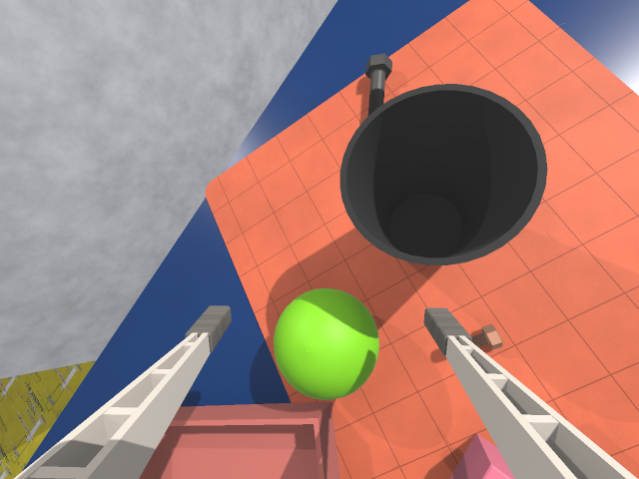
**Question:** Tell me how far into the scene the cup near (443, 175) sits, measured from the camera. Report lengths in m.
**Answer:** 0.187 metres

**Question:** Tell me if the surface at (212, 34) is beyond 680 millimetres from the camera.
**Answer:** no

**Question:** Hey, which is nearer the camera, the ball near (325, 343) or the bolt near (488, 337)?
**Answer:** the ball

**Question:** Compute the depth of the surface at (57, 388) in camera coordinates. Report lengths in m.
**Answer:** 1.158 metres

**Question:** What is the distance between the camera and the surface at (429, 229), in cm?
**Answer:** 21.1 centimetres

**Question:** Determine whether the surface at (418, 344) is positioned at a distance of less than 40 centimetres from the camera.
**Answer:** yes

